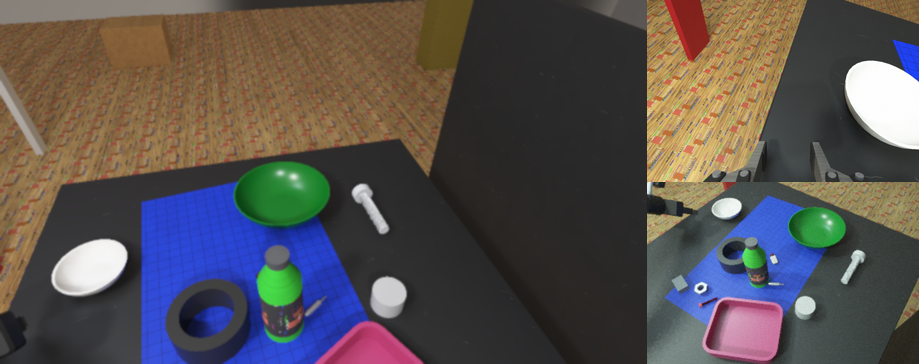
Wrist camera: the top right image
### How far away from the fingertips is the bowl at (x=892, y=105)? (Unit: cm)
Roughly 15.3 cm

